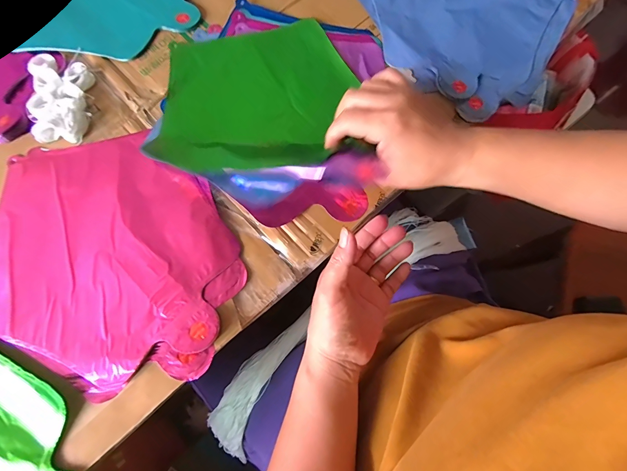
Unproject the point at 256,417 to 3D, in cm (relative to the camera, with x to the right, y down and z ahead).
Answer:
(-7.6, 24.3, 42.7)

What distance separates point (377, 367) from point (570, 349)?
170 mm

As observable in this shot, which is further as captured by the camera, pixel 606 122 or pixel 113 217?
pixel 606 122

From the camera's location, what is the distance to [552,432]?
0.148 metres

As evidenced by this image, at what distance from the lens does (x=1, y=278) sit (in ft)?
0.965

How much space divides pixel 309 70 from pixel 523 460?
0.369 metres

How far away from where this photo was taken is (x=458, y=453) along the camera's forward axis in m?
0.162

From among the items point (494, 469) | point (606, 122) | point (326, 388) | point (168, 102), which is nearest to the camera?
point (494, 469)

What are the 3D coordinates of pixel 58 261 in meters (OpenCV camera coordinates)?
(-0.236, 0.024, 0.298)

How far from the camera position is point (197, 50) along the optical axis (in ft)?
1.198

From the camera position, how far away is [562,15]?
0.383 meters

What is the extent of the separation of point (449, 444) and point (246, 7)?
18.02 inches

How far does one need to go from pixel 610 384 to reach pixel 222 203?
0.999ft

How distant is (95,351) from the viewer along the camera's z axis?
27.3 cm

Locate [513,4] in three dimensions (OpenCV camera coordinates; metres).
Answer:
(0.241, -0.278, 0.384)

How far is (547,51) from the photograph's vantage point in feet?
1.229

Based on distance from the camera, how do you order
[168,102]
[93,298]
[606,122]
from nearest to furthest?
1. [93,298]
2. [168,102]
3. [606,122]

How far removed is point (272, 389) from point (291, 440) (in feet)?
0.632

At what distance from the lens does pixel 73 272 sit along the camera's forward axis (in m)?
0.295

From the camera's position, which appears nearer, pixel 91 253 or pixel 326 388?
pixel 326 388

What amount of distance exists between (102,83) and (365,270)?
0.357 metres

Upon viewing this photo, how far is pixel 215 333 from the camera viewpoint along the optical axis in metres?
0.273

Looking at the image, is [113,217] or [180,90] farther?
[180,90]
